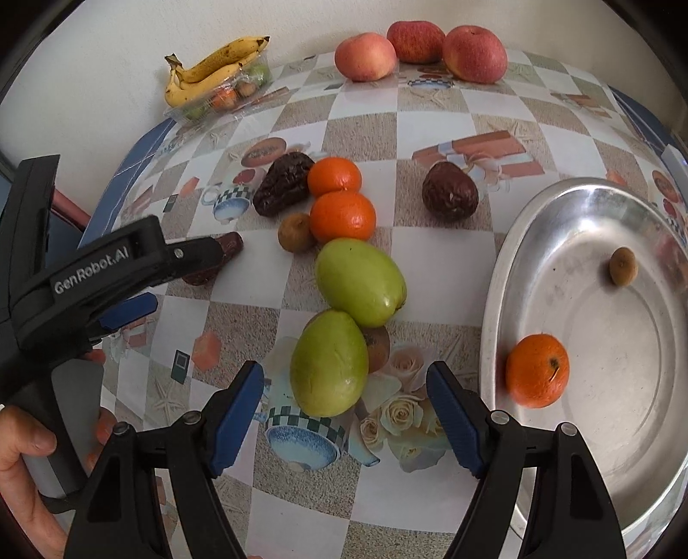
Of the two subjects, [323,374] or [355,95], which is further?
[355,95]

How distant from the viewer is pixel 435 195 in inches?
5.50

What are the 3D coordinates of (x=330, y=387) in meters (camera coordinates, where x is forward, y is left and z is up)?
(0.112, 0.005, -0.041)

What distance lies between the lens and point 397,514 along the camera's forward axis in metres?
0.11

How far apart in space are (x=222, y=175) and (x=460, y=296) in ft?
0.84

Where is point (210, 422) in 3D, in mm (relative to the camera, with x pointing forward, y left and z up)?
(70, 42, -40)

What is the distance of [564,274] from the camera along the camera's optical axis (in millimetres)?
124

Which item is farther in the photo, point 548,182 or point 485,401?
point 548,182

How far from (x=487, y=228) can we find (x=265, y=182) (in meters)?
0.17

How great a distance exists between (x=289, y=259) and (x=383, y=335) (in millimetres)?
85

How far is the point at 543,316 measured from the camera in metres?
0.12

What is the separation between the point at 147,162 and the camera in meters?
0.37

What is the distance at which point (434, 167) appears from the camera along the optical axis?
5.89 inches

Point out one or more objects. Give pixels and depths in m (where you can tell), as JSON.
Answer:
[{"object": "steel dish", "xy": [508, 267], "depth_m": 0.108}, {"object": "small brown fruit", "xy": [622, 265]}, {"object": "clear tray", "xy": [215, 101]}, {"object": "steel bowl", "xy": [495, 301], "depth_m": 0.105}]

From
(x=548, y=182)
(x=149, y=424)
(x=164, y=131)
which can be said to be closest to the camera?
(x=548, y=182)

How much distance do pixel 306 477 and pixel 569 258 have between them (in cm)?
21.6

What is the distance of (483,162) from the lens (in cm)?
16.1

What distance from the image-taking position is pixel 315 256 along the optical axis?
0.18 metres
